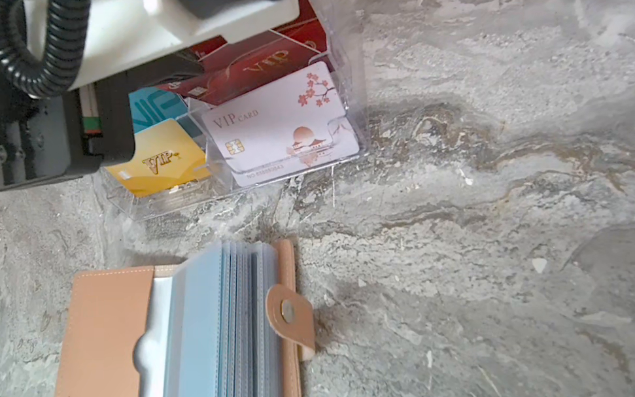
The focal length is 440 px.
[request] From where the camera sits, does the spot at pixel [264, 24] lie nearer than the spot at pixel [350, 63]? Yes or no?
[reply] Yes
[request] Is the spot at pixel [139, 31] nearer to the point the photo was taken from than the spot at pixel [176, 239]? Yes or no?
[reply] Yes
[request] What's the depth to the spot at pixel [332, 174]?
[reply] ~26.8 cm
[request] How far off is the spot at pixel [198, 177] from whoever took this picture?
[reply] ~31.9 cm
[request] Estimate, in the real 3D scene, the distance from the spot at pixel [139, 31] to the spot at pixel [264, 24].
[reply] ~3.7 cm
